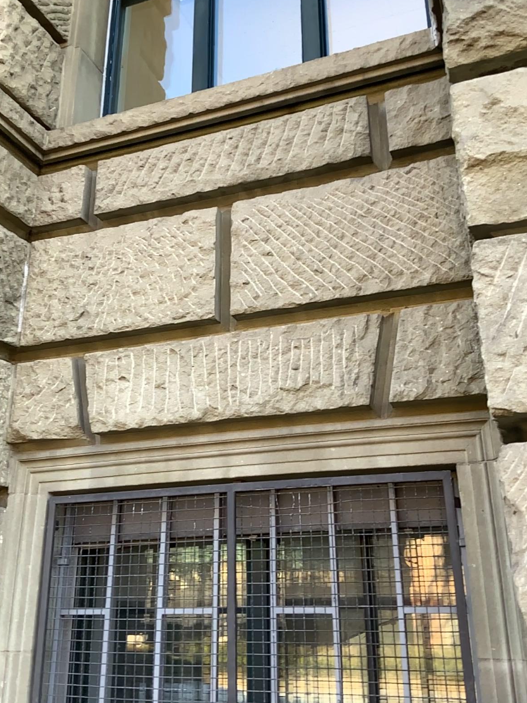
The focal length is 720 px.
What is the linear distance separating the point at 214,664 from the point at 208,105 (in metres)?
1.95

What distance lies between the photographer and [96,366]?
2548 millimetres

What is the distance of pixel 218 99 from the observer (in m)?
2.71

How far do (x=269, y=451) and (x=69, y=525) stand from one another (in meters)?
0.83

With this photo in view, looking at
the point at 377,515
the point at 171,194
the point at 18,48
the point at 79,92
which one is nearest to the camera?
the point at 377,515

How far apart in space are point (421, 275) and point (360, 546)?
0.83 meters

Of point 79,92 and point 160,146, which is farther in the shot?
point 79,92

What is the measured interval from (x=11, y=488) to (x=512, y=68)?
2094mm

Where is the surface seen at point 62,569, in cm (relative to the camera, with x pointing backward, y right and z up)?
(-253, -70, -76)

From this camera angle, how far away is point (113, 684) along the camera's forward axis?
2.49 m

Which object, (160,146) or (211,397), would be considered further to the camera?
(160,146)

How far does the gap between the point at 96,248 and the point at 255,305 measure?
0.72 m

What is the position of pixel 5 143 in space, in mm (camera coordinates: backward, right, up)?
(-2808, -1026, 826)

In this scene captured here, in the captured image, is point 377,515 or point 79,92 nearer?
point 377,515

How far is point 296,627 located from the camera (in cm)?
219

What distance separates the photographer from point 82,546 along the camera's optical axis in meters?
2.55

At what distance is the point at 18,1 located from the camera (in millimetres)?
2957

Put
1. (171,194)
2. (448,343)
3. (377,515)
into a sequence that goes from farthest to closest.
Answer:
(171,194) → (377,515) → (448,343)

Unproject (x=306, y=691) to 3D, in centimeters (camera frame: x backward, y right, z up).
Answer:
(-211, 12, -97)

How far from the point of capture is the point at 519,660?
176 cm

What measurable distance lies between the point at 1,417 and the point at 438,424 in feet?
4.83

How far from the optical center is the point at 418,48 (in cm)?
243

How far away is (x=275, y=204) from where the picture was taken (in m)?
2.49
